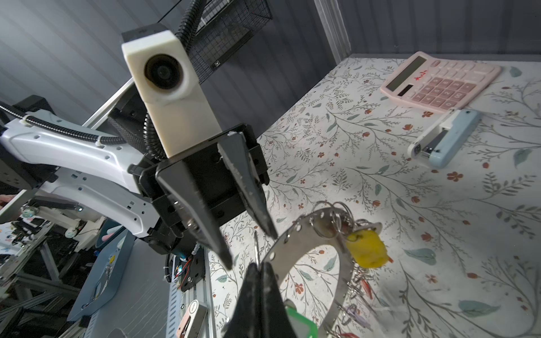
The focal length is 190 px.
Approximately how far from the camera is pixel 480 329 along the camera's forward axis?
19.2 centimetres

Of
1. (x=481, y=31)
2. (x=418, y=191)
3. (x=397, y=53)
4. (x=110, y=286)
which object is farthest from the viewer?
(x=110, y=286)

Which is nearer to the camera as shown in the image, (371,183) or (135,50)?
(135,50)

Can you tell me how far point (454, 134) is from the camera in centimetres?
28.9

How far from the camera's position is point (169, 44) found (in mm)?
111

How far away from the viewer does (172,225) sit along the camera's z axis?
16.8 cm

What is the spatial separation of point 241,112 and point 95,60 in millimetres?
443

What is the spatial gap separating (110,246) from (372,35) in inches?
49.35

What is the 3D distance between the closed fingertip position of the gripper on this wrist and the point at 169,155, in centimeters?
11.7

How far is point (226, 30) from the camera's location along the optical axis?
1.860 ft

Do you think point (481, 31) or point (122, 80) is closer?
point (481, 31)

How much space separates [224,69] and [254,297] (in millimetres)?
682

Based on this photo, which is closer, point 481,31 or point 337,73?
point 481,31

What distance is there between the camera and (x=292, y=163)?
0.512 m

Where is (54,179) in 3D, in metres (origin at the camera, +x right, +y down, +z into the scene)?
(-0.356, 0.024, 0.328)

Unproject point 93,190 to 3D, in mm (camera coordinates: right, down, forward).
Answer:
(-320, 46, 363)

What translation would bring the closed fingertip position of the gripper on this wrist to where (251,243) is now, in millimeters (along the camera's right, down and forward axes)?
(-19, 116, 334)

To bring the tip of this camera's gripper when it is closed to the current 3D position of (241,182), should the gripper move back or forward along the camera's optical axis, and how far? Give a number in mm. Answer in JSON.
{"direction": "forward", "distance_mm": 28}

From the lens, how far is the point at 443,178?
0.289m

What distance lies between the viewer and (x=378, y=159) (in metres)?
0.370

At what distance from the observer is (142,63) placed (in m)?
0.109

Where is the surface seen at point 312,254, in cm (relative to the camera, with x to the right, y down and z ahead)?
(9.2, 14.9, 33.4)

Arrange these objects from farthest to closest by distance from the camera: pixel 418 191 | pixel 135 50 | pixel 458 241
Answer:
pixel 418 191, pixel 458 241, pixel 135 50

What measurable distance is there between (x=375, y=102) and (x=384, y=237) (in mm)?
322

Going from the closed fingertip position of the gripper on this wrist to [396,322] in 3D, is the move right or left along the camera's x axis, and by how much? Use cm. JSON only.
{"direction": "right", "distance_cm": 16.4}

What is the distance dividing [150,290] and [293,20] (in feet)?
2.971

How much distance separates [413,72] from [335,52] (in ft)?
1.280
